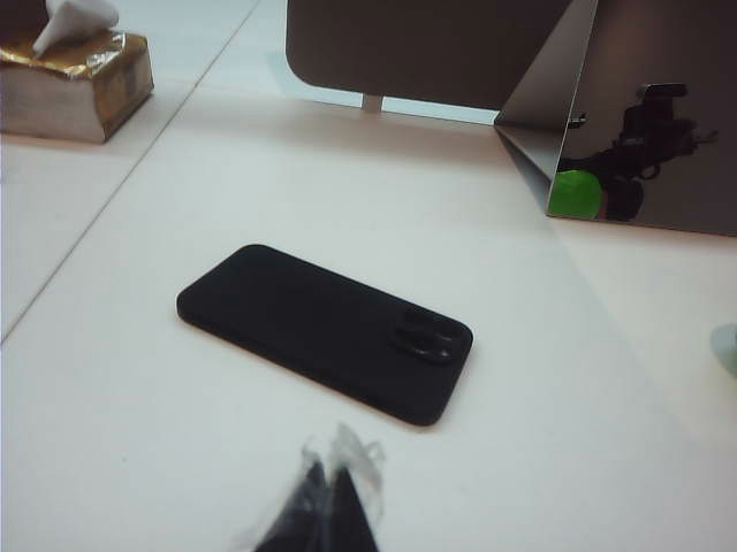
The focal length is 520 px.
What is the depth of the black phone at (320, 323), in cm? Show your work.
True size ~ 16.1 cm
Endpoints: (205, 274), (455, 381)
Apparent size = sqrt((455 - 205)**2 + (381 - 274)**2) = 272 px
Depth = focal length * true size / apparent size = 520 * 16.1 / 272 = 30.8 cm
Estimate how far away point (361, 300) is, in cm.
31.8
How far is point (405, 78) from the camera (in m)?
0.592
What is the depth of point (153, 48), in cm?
68.9
